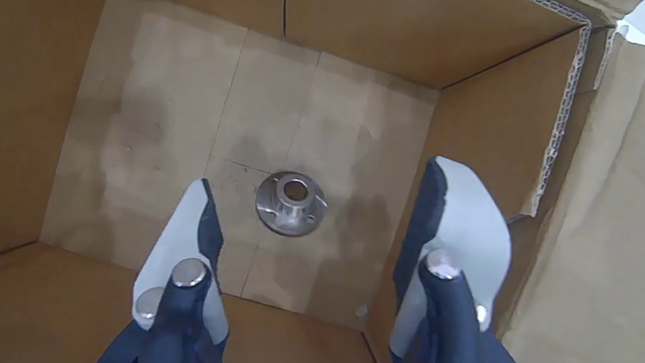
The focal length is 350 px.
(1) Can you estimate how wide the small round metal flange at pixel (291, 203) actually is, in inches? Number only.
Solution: 2.4
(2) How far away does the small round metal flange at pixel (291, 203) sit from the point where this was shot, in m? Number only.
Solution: 0.302
